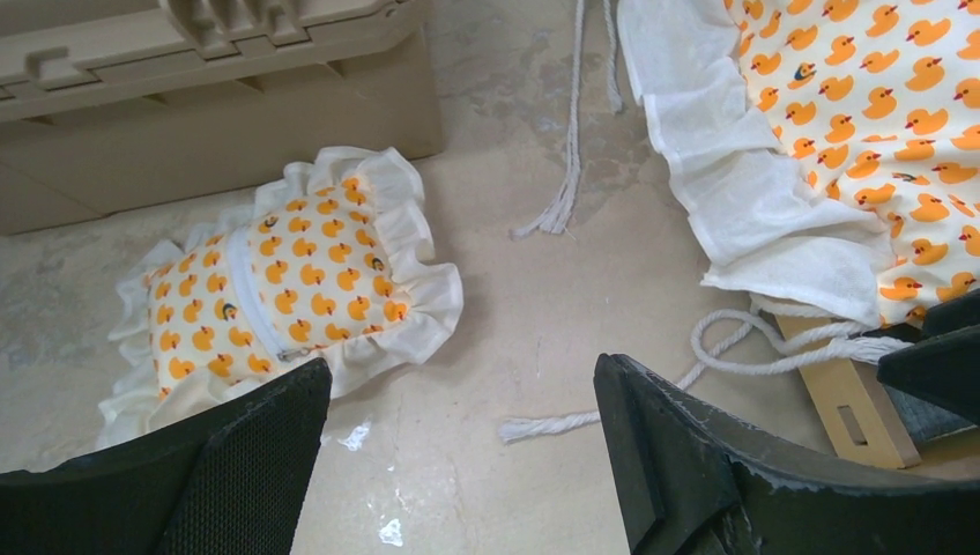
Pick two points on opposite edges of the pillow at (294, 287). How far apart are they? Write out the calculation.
Physical size: about 25.2 cm
Endpoints: (128, 354), (429, 233)
Apparent size = sqrt((429 - 128)^2 + (354 - 233)^2) = 324 px
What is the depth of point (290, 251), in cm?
34.1
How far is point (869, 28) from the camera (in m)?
0.279
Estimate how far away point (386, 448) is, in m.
0.356
